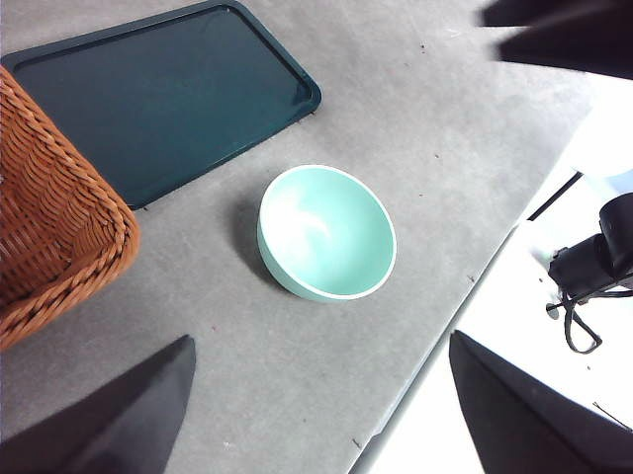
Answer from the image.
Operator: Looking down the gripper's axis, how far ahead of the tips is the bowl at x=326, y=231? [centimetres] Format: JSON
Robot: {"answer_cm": 29.9}
